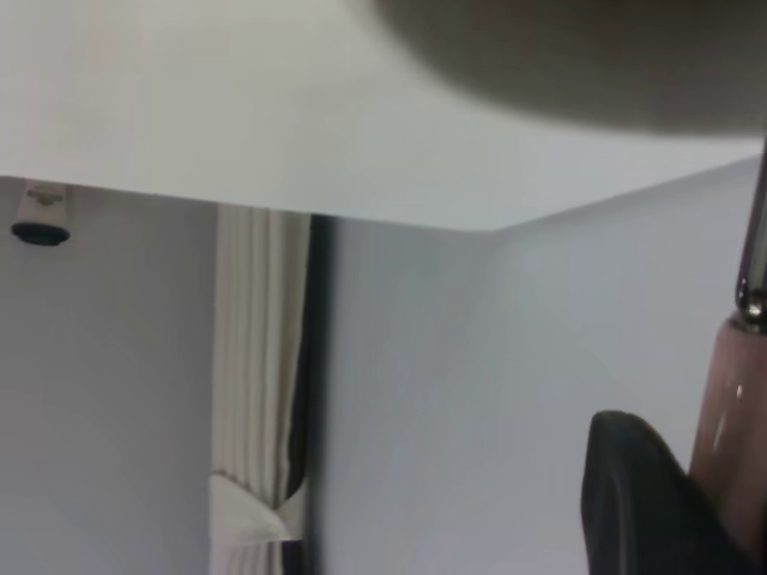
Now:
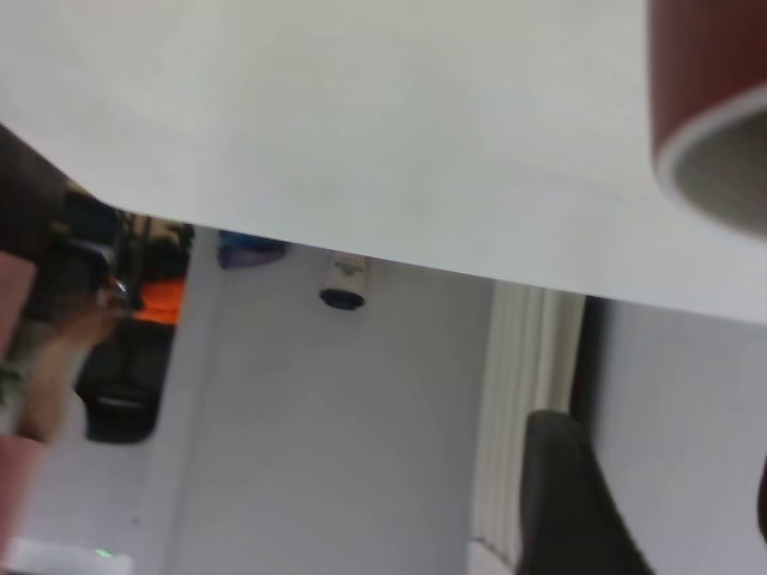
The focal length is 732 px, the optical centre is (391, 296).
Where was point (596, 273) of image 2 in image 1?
[319, 193]
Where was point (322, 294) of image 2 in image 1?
[15, 228]
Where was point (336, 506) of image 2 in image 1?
[56, 465]
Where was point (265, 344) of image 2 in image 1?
out of view
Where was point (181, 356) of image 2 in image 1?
out of view
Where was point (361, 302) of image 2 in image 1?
[64, 236]
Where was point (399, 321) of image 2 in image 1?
[114, 255]
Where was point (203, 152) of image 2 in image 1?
out of view
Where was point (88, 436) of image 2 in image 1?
out of view
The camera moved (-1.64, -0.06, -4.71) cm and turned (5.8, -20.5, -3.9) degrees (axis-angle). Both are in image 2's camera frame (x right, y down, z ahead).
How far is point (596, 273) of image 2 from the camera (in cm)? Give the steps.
Match in image 1: (319, 193)
Lens distortion: small
Corrected for the turn = (319, 193) rotated by (-5.8, 20.5, 3.9) degrees = (590, 271)
Parallax in x = 590 - 596 = -6 px, too small to triangulate
Depth ≈ 55.2 cm
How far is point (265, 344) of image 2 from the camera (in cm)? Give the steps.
Match in image 1: out of view, so can't triangulate
Depth ≈ 146.2 cm
